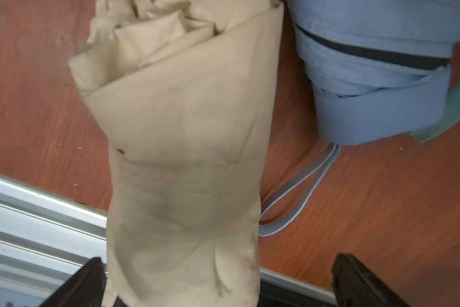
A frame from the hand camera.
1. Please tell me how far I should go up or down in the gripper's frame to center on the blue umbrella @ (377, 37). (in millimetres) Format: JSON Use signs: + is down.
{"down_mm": -75}
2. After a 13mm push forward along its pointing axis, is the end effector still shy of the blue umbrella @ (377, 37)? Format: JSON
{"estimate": true}
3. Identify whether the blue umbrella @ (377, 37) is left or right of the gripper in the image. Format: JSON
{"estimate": "right"}
